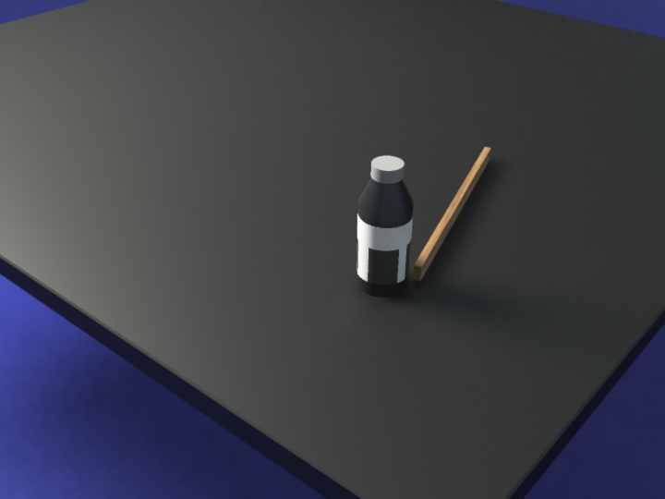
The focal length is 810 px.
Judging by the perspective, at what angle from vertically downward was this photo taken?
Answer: 57°.
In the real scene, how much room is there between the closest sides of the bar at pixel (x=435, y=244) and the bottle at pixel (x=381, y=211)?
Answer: 0.5 centimetres.
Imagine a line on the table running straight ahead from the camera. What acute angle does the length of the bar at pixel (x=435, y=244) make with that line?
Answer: 23°.
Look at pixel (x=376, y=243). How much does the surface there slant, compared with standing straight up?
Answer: 0°.
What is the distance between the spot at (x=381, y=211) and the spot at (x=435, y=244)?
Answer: 12.3 centimetres.
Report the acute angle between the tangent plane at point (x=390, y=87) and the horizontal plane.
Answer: 0°.
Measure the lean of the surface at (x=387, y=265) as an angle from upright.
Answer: 0°.
